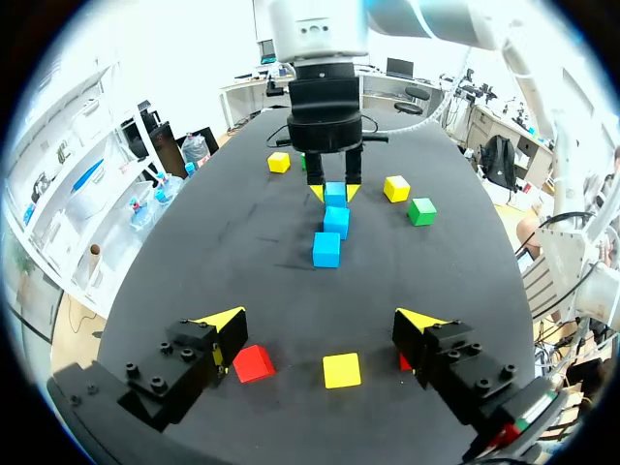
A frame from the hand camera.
> where is the small yellow cube @ (278, 160) relative to the blue cube @ (325, 251) in camera left/right, up/down, forward/back terms?
8.3cm to the left, 15.8cm up, 13.0cm forward
> Relative to the blue cube @ (325, 251), where is the small red cube @ (253, 363) along the camera's left/right, up/down and forward/back axes?
6.7cm to the left, 9.8cm down, 7.4cm back
> Does the width of the blue cube @ (325, 251) fall short of 7cm? Write 1 for yes and 0 for no.
1
